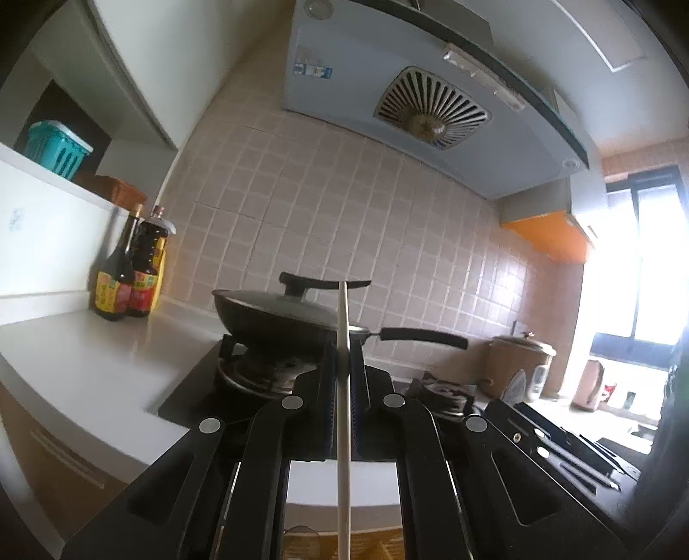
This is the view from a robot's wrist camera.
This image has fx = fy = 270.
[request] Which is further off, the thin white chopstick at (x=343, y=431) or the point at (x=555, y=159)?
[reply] The point at (x=555, y=159) lies farther out.
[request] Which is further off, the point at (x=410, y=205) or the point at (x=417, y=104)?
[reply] The point at (x=410, y=205) lies farther out.
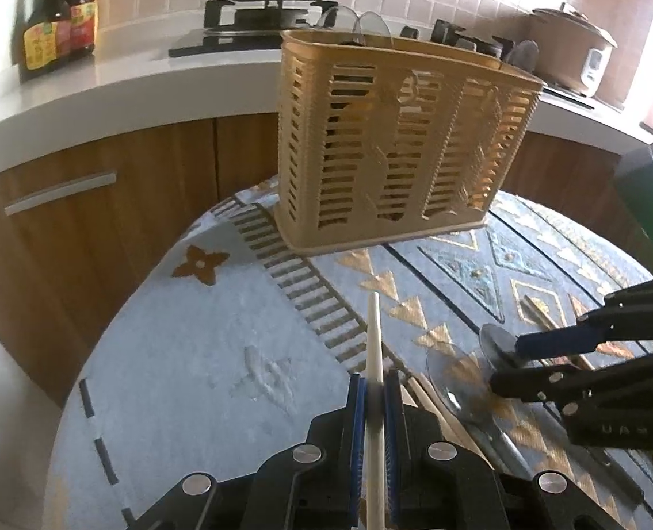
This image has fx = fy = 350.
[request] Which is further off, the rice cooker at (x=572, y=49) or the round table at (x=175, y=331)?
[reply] The rice cooker lies farther out.
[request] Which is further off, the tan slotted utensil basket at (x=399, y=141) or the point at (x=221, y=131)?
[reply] The point at (x=221, y=131) lies farther out.
